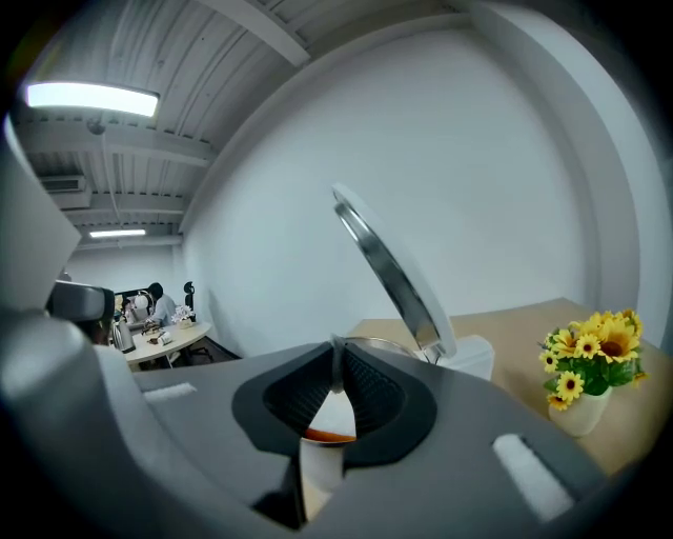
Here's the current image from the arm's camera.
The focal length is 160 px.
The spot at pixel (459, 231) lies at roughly 518 millimetres from the camera.
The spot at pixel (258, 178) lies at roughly 1031 millimetres from the camera.
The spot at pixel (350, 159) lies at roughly 699 millimetres from the camera.
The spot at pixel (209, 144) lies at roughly 1237 millimetres from the camera.
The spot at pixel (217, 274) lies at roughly 1550 millimetres from the camera.
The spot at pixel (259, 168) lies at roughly 1018 millimetres from the camera.
